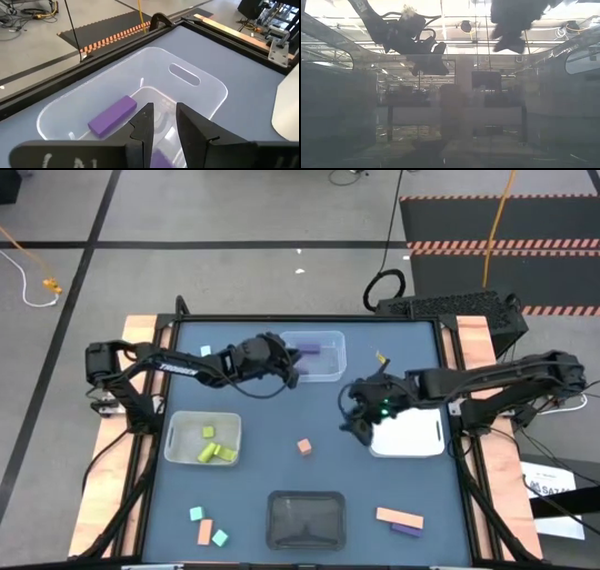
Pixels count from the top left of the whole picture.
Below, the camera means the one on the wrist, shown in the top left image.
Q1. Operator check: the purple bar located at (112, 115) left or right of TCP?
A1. Left

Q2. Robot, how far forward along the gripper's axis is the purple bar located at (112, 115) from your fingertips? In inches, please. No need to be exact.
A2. About 4 in

